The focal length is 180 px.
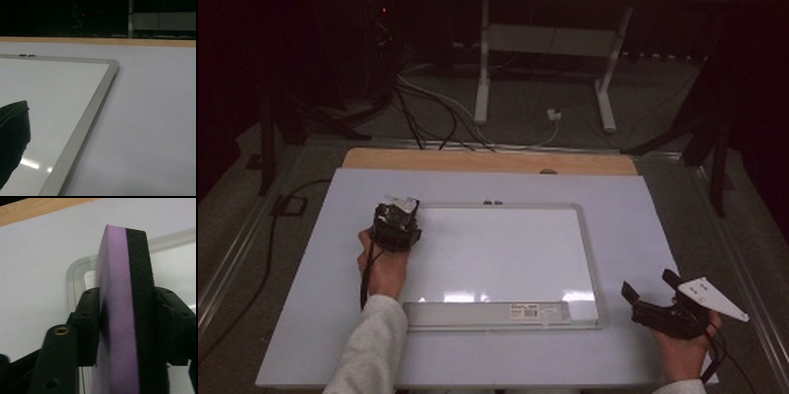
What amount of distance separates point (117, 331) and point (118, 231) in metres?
0.062

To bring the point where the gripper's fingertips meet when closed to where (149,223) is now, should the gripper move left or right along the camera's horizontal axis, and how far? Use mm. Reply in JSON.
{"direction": "right", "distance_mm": 42}

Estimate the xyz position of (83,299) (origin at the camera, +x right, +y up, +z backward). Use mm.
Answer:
(-7, -2, -89)

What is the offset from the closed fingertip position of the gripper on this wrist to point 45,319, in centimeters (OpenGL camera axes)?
(-6.7, -1.5, -6.0)

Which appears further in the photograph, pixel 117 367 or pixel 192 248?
pixel 192 248

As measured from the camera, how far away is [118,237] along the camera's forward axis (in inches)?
4.07

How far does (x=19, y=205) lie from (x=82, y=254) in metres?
0.205

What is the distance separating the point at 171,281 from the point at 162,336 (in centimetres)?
8.6

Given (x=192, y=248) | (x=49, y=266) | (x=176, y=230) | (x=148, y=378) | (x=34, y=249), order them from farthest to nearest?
1. (x=34, y=249)
2. (x=49, y=266)
3. (x=176, y=230)
4. (x=192, y=248)
5. (x=148, y=378)

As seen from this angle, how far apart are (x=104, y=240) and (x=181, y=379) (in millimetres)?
105

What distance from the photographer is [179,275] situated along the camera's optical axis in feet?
0.486

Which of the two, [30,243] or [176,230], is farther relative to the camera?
[30,243]

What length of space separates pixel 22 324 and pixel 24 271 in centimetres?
6.7

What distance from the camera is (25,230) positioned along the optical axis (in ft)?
0.820

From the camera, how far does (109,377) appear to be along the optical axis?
0.068m

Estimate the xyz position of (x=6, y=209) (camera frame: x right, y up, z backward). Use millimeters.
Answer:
(-164, 158, -331)

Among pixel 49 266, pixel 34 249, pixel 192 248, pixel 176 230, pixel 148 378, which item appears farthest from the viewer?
pixel 34 249

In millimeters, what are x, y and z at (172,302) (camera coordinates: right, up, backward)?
(34, -3, -78)

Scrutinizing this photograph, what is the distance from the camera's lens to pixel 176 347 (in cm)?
7.0

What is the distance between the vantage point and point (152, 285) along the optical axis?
0.090 metres

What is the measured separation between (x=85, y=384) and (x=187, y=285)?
0.359ft

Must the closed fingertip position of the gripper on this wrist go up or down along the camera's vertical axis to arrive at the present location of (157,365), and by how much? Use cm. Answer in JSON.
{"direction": "down", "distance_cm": 2.1}

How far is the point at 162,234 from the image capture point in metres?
0.185

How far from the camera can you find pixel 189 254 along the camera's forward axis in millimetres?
155

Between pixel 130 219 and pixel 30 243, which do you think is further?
pixel 30 243

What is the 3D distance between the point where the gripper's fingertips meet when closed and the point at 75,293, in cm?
6.6

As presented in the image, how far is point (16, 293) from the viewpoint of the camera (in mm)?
198
